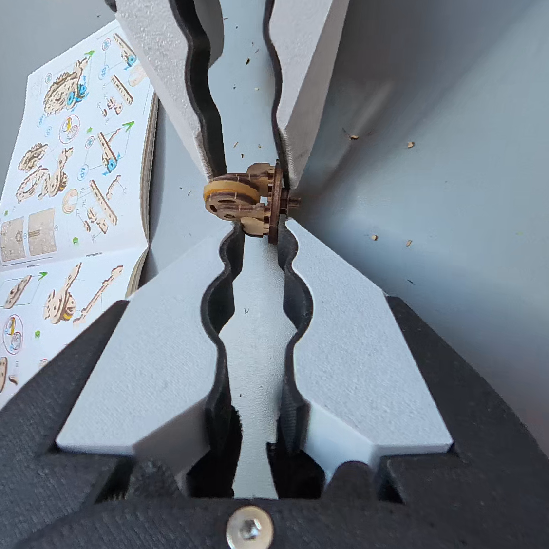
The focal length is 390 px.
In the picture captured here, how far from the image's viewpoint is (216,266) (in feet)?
0.347

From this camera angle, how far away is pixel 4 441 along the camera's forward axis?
0.065 metres

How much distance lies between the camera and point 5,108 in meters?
0.299

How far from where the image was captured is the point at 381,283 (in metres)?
0.134

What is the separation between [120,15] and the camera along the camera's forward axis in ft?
0.379

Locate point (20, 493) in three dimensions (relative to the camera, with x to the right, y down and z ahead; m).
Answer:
(-0.038, 0.032, 0.058)

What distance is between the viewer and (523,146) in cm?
11.9

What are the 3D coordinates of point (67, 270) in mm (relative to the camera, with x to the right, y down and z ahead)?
(-115, -3, 214)

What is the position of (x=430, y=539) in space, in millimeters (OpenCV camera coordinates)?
(19, 33, 51)

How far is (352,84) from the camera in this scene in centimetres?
15.0

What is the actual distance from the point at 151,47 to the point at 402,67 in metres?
0.088

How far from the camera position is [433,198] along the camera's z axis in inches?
5.11

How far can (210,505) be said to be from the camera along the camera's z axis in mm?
54
